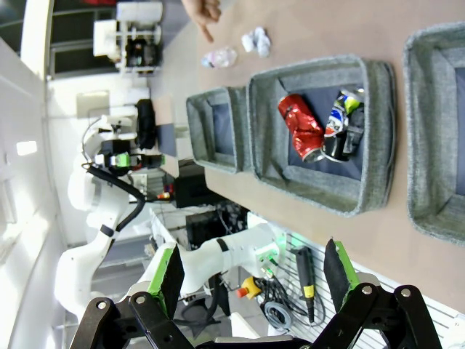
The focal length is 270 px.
- What's the camera depth reading for the crushed red can?
[A] 0.458 meters
[B] 0.289 meters
- [A]
- What's the crushed red can's width?
[A] 0.087 meters
[B] 0.053 meters
- [B]
